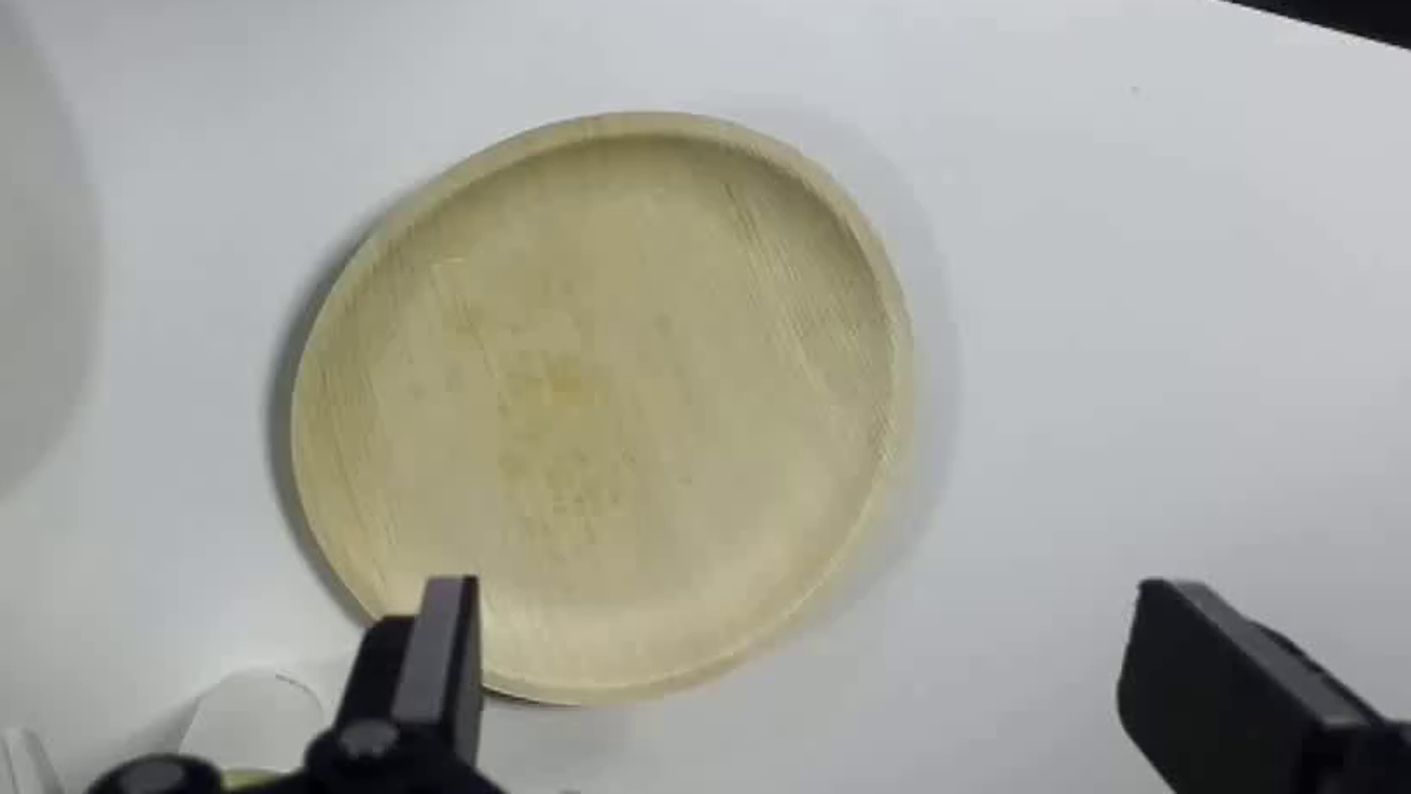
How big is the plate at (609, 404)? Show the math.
Real size ≈ 25.7 cm
Edges: (328, 575), (883, 243)
Size in pixels = √((883 − 328)² + (575 − 243)²) = 647 px
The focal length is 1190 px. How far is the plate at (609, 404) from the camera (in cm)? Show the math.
Distance from the camera = focal length × real size / size in pixels = 1190 × 25.7 / 647 = 47.3 cm
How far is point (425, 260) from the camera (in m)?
0.45
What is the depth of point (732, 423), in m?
0.50
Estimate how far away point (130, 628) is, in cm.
49.4
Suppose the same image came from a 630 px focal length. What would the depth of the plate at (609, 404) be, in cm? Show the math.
Distance from the camera = focal length × real size / size in pixels = 630 × 25.7 / 647 = 25.0 cm
